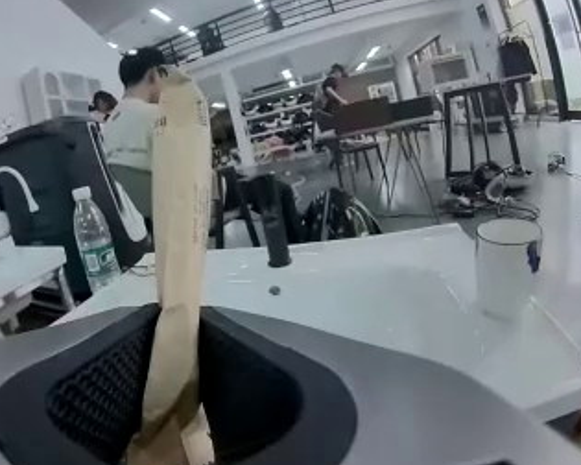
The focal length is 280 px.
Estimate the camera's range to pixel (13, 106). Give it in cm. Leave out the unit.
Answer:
147.9
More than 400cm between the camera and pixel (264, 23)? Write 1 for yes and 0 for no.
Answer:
1
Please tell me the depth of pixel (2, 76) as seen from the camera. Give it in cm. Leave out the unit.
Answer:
129.9
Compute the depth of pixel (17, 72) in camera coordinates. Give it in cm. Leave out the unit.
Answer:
144.6
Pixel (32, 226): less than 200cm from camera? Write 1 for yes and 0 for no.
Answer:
1
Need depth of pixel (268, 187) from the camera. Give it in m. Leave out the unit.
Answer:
0.497
